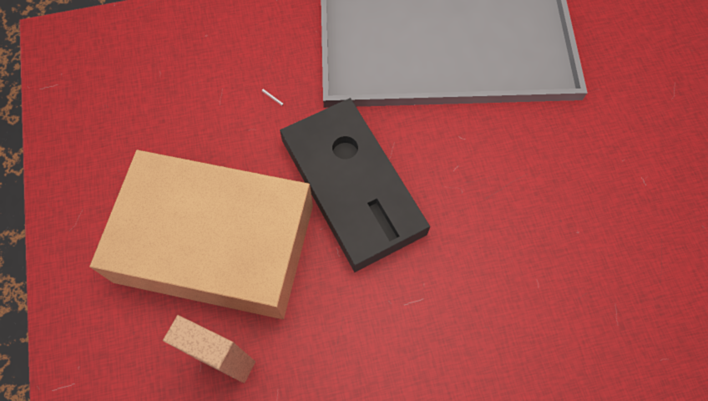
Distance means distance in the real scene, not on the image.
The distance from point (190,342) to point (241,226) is 13 centimeters.
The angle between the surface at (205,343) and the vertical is 90°.
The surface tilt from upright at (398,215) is 90°.
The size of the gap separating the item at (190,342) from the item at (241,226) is 3 centimeters.
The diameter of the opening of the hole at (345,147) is 3 centimeters.
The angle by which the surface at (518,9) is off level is 0°.
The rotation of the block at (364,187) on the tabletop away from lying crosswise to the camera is 62°.
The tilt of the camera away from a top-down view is 23°.
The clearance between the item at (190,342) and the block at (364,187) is 13 centimeters.
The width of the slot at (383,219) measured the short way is 1 centimeter.
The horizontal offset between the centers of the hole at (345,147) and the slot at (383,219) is 9 centimeters.
